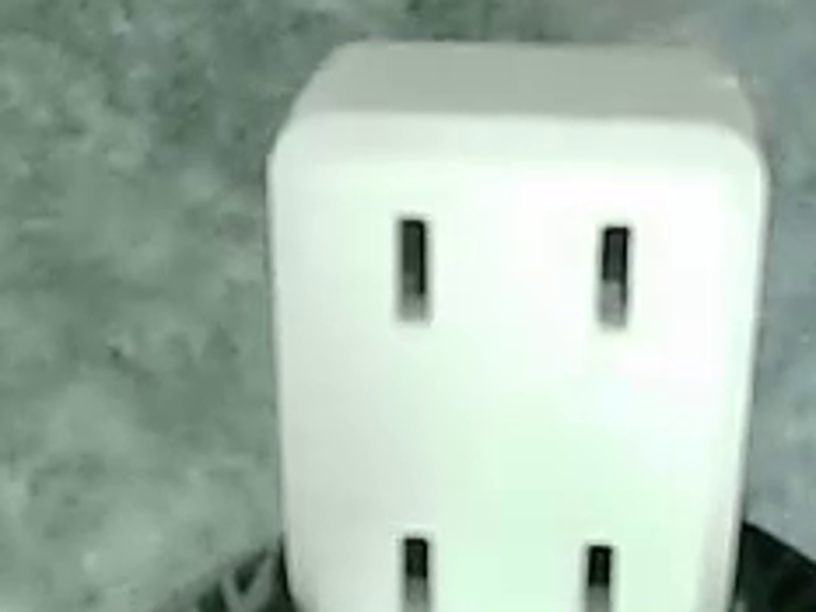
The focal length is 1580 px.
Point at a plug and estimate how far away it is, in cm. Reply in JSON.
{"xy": [513, 232], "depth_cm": 9.9}
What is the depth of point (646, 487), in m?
0.108
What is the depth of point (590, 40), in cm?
13.9
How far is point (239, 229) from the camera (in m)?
0.150
